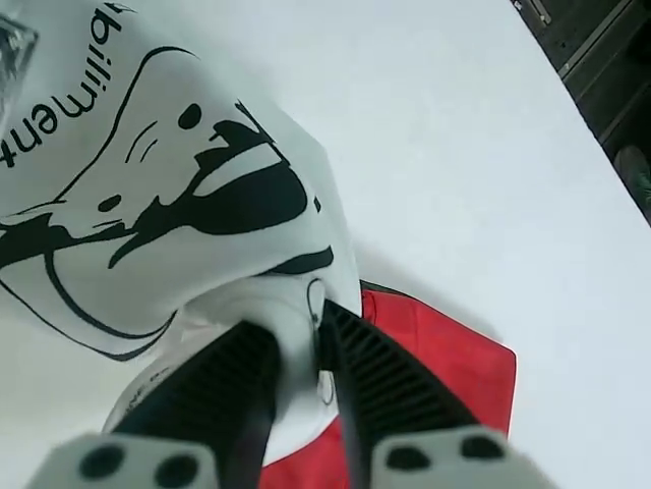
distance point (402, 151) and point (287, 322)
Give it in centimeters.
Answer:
20.5 cm
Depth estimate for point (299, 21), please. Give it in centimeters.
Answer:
27.6 cm
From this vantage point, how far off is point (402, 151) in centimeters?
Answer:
30.2 cm
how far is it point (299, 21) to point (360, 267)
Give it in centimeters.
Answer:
15.4 cm
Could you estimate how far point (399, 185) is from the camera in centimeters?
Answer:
30.2 cm
